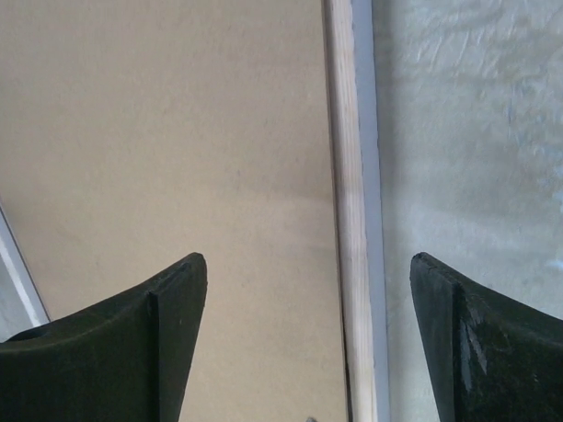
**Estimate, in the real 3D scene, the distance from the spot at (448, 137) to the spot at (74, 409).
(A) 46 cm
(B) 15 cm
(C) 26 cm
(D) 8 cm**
B

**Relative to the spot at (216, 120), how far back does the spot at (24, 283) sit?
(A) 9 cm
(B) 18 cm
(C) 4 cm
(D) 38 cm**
B

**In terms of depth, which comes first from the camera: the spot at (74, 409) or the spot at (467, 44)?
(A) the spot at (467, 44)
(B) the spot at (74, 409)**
B

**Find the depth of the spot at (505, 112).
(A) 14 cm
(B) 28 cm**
A

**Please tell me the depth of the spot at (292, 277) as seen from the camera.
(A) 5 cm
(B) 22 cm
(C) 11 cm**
B

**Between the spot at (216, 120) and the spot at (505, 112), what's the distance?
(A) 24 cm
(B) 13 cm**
B

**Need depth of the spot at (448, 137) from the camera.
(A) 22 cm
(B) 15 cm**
B

